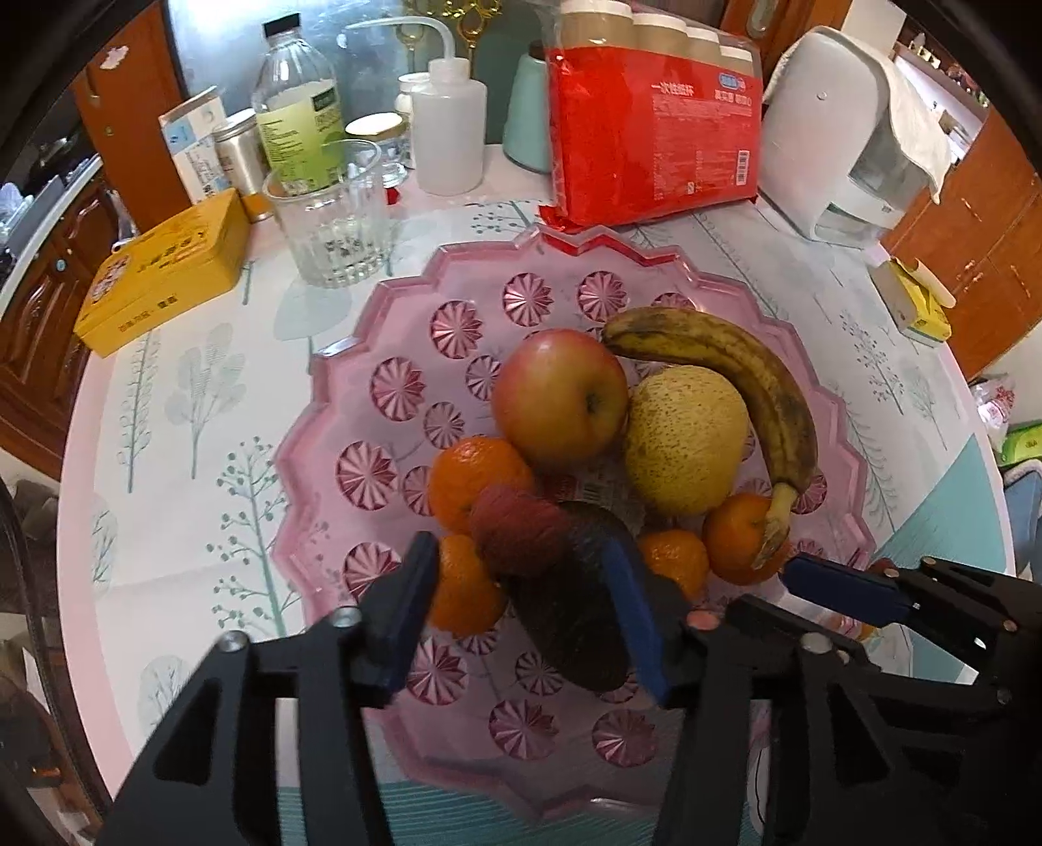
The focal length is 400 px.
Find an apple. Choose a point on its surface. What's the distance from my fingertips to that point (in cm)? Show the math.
Where the fingertips would meet: pixel (517, 545), depth ≈ 13.1 cm
Apple: pixel (559, 397), depth ≈ 16.1 cm
Forward = object depth - fingertip depth = 16.1 - 13.1 = 3.0 cm
Right of the fingertips ≈ 1.7 cm
Down from the fingertips ≈ -5.3 cm
Straight-line distance = √(forward² + right² + down²) = √(3.0² + 1.7² + (-5.3)²) = 6.3 cm
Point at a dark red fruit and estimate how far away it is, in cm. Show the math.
Location: (521, 536)
Edge pixels: (470, 531), (570, 531)
Apparent size = 570 - 470 = 100 px
Actual size ≈ 3.3 cm
Depth = focal length · actual size / apparent size = 400 · 3.3 / 100 = 13.2 cm
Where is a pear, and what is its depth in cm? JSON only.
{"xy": [684, 436], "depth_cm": 15.7}
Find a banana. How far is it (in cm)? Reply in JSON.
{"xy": [736, 364], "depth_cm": 17.6}
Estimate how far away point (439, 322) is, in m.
0.189
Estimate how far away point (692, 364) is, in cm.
18.8
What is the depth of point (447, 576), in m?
0.135
